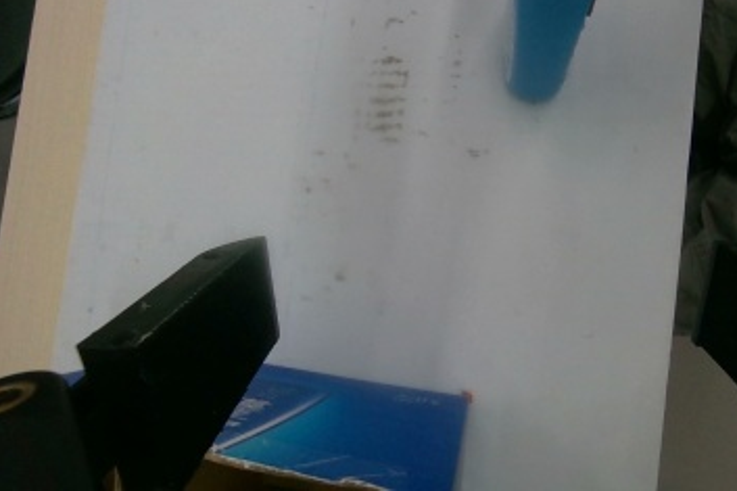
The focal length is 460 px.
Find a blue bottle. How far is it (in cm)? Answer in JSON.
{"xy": [550, 11], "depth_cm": 23.5}
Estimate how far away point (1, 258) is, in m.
0.408
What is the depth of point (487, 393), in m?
0.345
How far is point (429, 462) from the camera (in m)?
0.230
